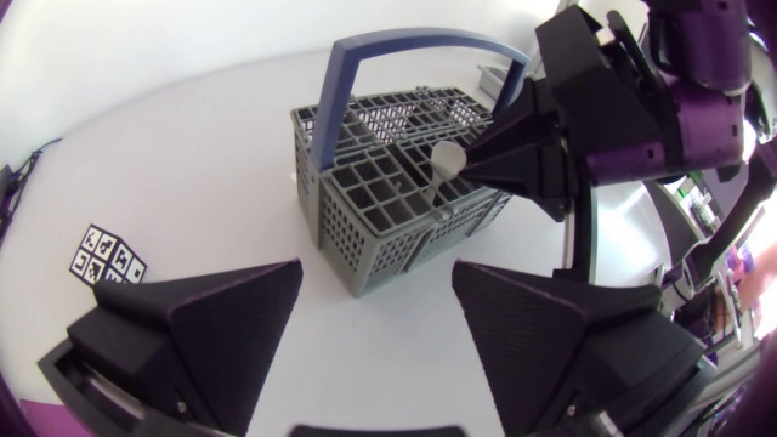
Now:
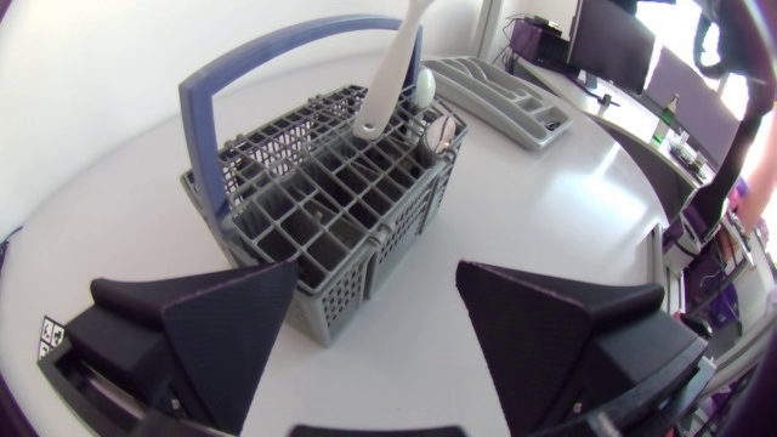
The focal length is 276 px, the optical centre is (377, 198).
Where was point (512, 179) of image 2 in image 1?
hidden
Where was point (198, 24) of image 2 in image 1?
out of view
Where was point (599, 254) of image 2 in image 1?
[607, 273]
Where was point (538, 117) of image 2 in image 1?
hidden
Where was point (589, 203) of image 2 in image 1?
[608, 229]
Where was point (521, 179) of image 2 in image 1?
hidden
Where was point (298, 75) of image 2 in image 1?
hidden
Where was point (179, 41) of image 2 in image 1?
out of view
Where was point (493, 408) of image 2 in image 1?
hidden
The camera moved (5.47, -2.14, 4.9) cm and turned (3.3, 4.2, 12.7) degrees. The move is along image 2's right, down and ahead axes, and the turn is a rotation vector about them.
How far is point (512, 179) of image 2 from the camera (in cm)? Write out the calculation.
Match in image 1: hidden, so can't triangulate
Depth by eye: about 39.6 cm
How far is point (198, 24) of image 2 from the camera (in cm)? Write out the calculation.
Match in image 1: out of view, so can't triangulate
Depth by eye: about 38.9 cm
